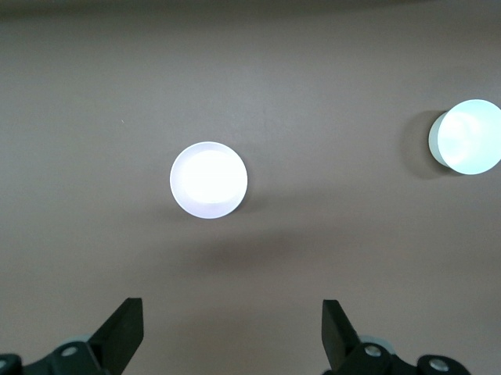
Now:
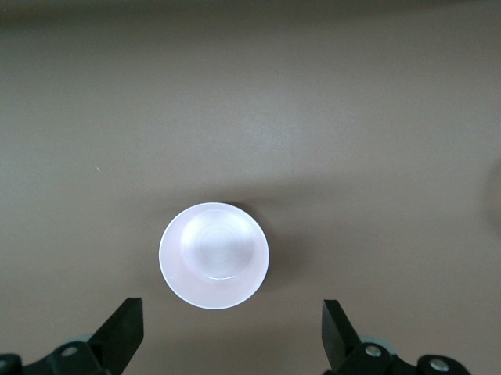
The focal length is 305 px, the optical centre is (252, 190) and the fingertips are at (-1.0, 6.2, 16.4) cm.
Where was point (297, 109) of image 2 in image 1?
[267, 81]
